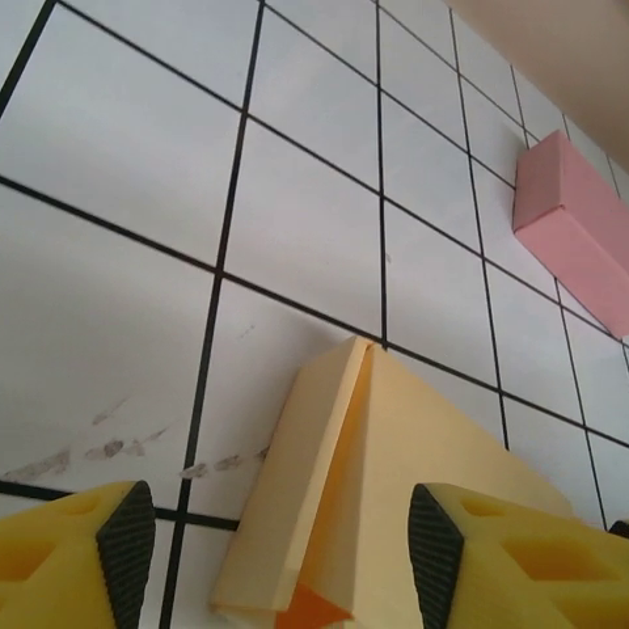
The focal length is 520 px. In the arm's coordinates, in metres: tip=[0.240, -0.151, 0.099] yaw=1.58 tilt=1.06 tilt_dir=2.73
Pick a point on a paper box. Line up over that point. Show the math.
Paper box: pixel (319, 557)
Going straight down, the gripper lands at: (103, 533)
Gap right in the image ≈ 0.052 m
Gap up in the image ≈ -0.006 m
Image right, in the arm's axes = (cos(yaw), sin(yaw)) = (cos(1.58), sin(1.58)) = (-0.009, 1.000)
Image up, in the arm's axes = (-sin(yaw), cos(yaw)) = (-1.000, -0.009)
Move = gap right * image right + gap up * image up = 0.052 * (-0.009, 1.000) + (-0.006) * (-1.000, -0.009) = (0.006, 0.052) m
New position = tip + move = (0.240, -0.151) + (0.006, 0.052) = (0.246, -0.099) m
Distance to move = sqrt(0.006^2 + 0.052^2) = 0.052 m
Lined up already (within 0.02 m)? 0.052 >= 0.02, so no
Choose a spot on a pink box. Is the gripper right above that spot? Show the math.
Pink box: pixel (571, 222)
Going straight down, the gripper lands at: (103, 533)
Gap right in the image ≈ 0.303 m
Gap up in the image ≈ 0.224 m
Image right, in the arm's axes = (cos(yaw), sin(yaw)) = (cos(1.58), sin(1.58)) = (-0.009, 1.000)
Image up, in the arm's axes = (-sin(yaw), cos(yaw)) = (-1.000, -0.009)
Move = gap right * image right + gap up * image up = 0.303 * (-0.009, 1.000) + 0.224 * (-1.000, -0.009) = (-0.227, 0.301) m
New position = tip + move = (0.240, -0.151) + (-0.227, 0.301) = (0.013, 0.150) m
Distance to move = sqrt((-0.227)^2 + 0.301^2) = 0.377 m
Lined up (within 0.02 m)? 0.377 >= 0.02, so no
